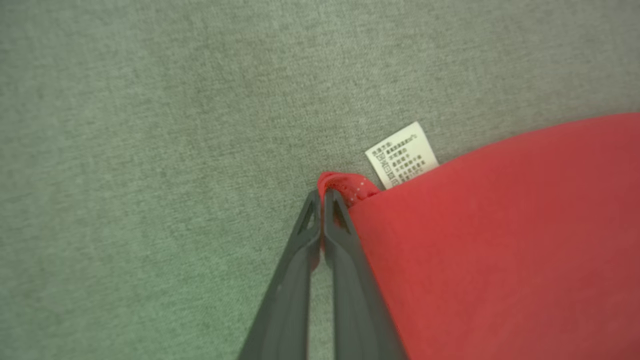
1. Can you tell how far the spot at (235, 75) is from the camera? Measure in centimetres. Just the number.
9.6
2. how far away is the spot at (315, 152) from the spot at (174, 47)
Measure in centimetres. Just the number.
6.9
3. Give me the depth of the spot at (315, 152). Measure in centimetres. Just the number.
10.3
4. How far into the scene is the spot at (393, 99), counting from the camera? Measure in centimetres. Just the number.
10.7
